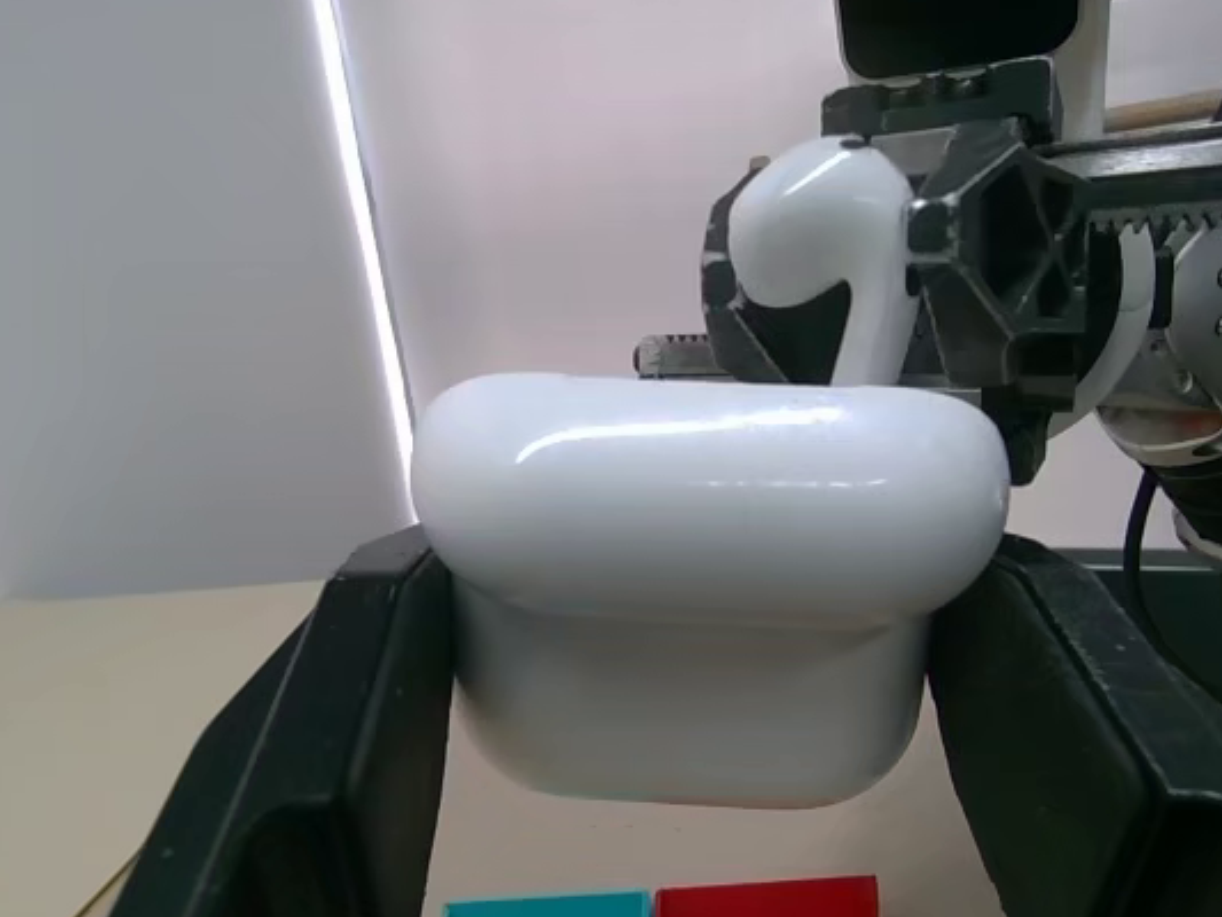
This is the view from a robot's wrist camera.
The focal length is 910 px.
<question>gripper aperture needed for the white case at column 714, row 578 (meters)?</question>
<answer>0.044 metres.</answer>
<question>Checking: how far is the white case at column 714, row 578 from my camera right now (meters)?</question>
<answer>0.076 metres.</answer>
